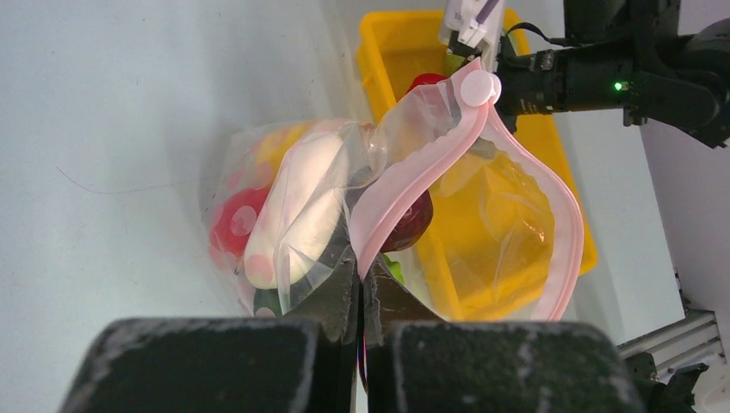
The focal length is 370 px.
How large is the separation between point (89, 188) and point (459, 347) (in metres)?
0.401

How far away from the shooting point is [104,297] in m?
0.327

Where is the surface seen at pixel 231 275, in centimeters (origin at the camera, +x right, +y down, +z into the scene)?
(-13.4, 6.8, 36.5)

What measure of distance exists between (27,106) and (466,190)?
473 millimetres

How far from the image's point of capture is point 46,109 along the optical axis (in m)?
0.331

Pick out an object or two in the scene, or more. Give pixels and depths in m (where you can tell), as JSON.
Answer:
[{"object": "zipper", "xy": [405, 185], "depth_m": 0.137}, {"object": "zip-top bag", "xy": [504, 215], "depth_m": 0.511}, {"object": "white radish", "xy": [297, 211]}]

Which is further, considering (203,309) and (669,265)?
(669,265)

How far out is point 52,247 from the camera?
31.8 centimetres

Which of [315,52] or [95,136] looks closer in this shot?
[95,136]

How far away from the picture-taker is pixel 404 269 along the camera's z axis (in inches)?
17.52

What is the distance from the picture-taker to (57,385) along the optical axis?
0.305 meters

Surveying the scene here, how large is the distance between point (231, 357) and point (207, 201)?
37.3 centimetres

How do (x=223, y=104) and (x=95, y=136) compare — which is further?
(x=223, y=104)

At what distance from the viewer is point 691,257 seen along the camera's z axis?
2.291ft

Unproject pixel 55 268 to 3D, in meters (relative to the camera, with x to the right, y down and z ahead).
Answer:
(-0.269, 0.053, 0.316)

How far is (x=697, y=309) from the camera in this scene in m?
0.694

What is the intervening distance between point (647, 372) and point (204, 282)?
66.0 cm

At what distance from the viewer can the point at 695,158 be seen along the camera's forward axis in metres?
0.674
